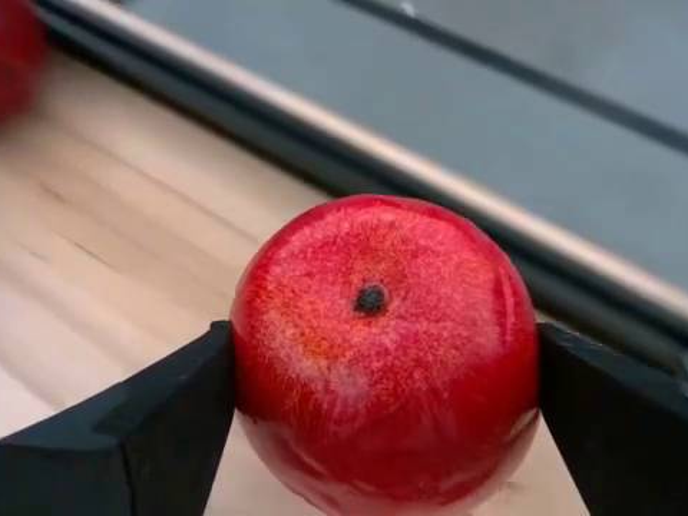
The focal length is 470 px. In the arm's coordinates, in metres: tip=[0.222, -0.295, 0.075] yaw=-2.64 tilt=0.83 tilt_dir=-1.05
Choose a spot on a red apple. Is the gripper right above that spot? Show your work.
Red apple: pixel (383, 344)
Where the gripper would land: (392, 340)
Gap right in the picture ≈ -0.004 m
Gap up in the picture ≈ -0.007 m
Picture right, in the arm's axes = (cos(yaw), sin(yaw)) = (cos(-2.64), sin(-2.64)) = (-0.877, -0.481)
Picture up, in the arm's axes = (-sin(yaw), cos(yaw)) = (0.481, -0.877)
Move = gap right × picture right + gap up × picture up = -0.004 × (-0.877, -0.481) + (-0.007) × (0.481, -0.877) = (0.000, 0.008) m
Goal = tip + move = (0.222, -0.295) + (0.000, 0.008) = (0.222, -0.287) m
Distance to move = √(0.000² + 0.008²) = 0.008 m
Lined up (within 0.02 m)? 0.008 < 0.02, so yes
